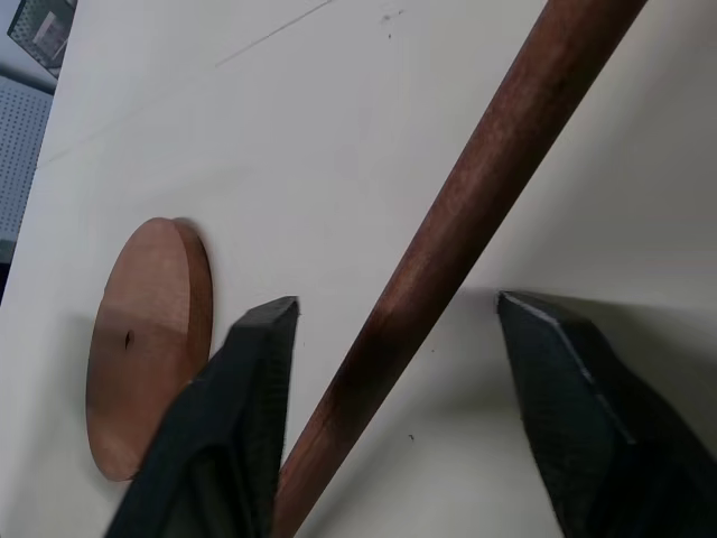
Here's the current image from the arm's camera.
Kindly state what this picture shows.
The picture shows a gripper's two dark fingers positioned on either side of a reddish-brown rod on a pale surface, with a rounded brown disc nearby.
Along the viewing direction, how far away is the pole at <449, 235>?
Its depth is about 0.083 m.
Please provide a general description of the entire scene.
A reddish-brown rod lies diagonally across a pale, smooth surface, with a flat, rounded brown disc resting to its left. Two dark gripper fingers extend into view from the bottom, one on either side of the rod. Part of a grey perforated surface is visible at the upper left.
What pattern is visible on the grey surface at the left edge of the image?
A pattern of small dots or holes
